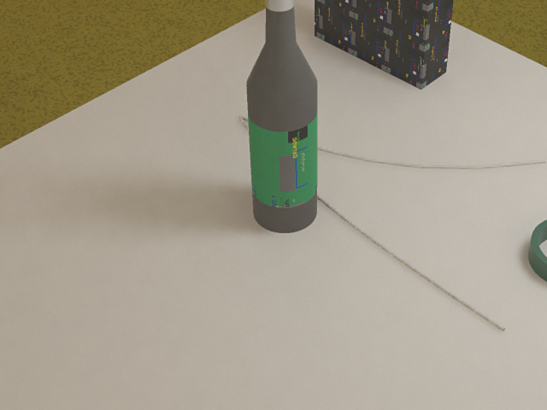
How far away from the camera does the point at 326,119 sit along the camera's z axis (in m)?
1.383

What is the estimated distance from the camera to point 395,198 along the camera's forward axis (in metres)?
1.265

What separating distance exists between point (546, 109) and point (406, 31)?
0.211 meters

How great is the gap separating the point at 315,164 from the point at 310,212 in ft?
0.210

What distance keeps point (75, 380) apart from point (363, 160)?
460 mm

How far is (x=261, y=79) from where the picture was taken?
3.609 ft

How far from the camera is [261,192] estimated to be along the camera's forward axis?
1.197 metres

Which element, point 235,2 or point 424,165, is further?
point 235,2

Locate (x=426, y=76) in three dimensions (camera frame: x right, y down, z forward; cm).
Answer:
(20.6, -17.2, 141.7)

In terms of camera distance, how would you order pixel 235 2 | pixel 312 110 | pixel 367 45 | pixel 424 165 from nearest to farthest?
pixel 312 110 → pixel 424 165 → pixel 367 45 → pixel 235 2

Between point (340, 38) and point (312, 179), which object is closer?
point (312, 179)

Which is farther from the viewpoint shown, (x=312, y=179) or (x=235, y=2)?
(x=235, y=2)

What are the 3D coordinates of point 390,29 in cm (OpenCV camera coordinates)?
(15.5, -23.4, 140.6)

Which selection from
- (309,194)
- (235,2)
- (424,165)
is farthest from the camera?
(235,2)

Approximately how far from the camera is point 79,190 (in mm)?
1291

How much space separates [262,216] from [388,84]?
12.75 inches

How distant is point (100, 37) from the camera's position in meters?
3.248

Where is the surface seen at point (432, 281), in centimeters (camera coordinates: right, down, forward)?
(17.5, 8.4, 115.7)

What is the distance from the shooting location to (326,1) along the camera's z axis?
1.469m

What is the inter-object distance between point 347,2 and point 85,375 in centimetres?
64.6

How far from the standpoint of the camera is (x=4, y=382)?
42.33 inches

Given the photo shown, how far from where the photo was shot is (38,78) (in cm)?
309.6

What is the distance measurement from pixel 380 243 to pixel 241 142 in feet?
0.819
